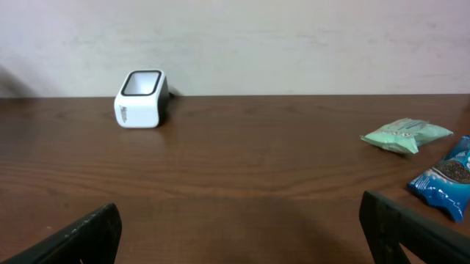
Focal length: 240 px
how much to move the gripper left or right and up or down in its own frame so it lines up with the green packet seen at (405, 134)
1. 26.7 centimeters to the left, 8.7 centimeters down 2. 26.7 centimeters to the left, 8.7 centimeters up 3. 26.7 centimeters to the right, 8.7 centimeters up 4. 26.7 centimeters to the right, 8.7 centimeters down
4. 26.7 centimeters to the right, 8.7 centimeters down
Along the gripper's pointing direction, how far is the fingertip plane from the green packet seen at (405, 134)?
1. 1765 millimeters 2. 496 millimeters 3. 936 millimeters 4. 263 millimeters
4. 263 millimeters
